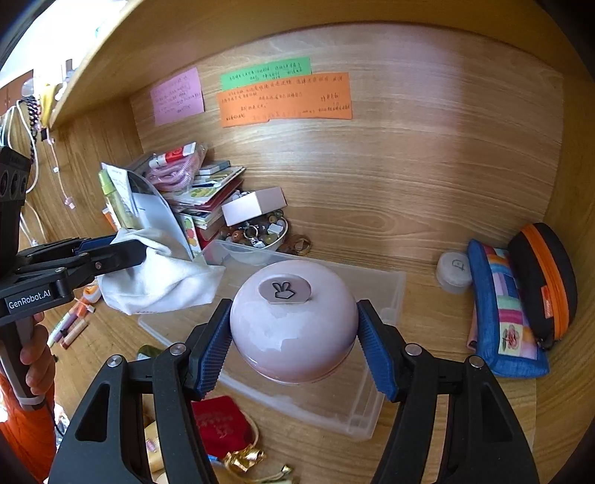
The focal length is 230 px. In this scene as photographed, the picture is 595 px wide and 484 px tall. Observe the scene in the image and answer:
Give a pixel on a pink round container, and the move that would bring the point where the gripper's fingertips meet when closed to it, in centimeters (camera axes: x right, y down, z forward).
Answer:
(294, 324), offset (-0.1, -0.6, -4.3)

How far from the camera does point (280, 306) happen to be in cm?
9.2

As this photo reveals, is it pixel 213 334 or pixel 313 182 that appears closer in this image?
pixel 213 334

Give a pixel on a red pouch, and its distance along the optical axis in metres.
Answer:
[219,424], 0.155 metres

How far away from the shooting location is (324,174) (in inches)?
12.67

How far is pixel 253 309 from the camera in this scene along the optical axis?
0.308ft

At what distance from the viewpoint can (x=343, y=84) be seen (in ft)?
0.754

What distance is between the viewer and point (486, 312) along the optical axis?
0.180m

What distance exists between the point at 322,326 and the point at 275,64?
317 millimetres

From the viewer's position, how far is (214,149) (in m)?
0.366

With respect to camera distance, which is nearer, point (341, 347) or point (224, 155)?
point (341, 347)

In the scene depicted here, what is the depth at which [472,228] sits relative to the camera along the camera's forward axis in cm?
26.4

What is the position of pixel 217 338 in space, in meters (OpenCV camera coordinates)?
(-0.032, 0.038, 0.087)

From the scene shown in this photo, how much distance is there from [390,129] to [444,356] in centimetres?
28.6

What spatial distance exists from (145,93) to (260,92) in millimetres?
286

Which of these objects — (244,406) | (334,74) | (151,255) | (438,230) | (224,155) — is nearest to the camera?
(151,255)

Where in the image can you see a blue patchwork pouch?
(502, 313)

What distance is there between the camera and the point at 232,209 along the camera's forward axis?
33.2 centimetres

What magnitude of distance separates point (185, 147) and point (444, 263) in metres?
0.448

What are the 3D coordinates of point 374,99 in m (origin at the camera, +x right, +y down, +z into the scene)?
(0.099, -0.182, 0.228)
